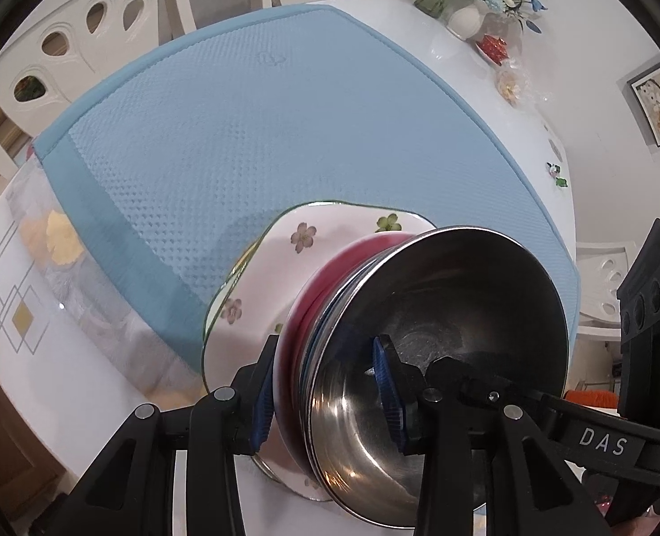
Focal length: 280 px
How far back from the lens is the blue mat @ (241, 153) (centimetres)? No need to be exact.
19 centimetres
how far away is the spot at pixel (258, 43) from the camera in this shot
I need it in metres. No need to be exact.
0.23 metres
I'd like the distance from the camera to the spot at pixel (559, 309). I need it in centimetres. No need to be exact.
10 centimetres
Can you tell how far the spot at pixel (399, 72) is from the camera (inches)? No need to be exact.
12 inches
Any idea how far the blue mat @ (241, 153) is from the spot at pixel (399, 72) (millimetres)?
258 millimetres
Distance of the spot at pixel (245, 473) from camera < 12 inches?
yes
